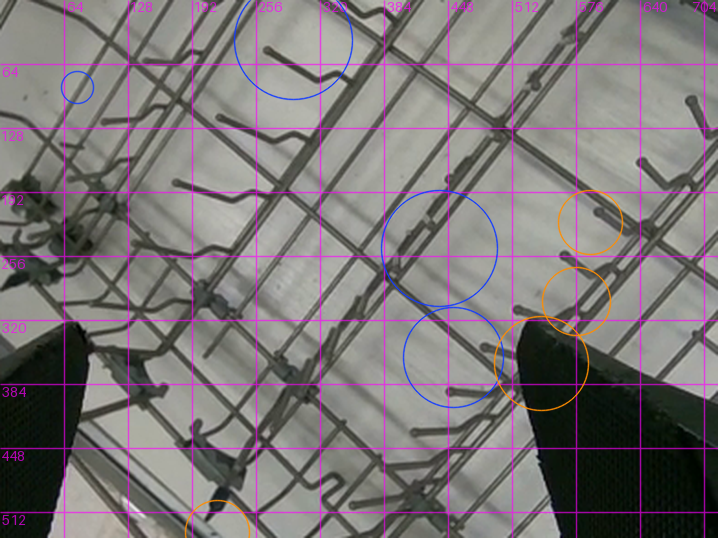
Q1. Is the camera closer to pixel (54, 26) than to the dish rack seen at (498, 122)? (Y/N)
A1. N

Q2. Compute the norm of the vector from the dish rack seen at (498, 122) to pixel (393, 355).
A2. The straight-line distance between the dish rack seen at (498, 122) and pixel (393, 355) is 15.5cm.

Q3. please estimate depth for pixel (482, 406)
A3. The depth of pixel (482, 406) is 44.1cm.

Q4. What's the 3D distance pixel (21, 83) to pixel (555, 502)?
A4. The vector from pixel (21, 83) to pixel (555, 502) has a length of 55.1cm.

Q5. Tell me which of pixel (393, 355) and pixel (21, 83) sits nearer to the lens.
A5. Of pixel (393, 355) and pixel (21, 83), the one in front from the camera's view is pixel (393, 355).

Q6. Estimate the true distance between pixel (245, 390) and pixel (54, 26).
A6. Going straight from pixel (245, 390) to pixel (54, 26) covers 31.9cm.

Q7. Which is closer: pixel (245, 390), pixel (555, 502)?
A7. Out of pixel (245, 390) and pixel (555, 502), closest to the camera is pixel (555, 502).

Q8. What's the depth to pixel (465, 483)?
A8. Relative to the camera, pixel (465, 483) sits at a depth of 44.7cm.

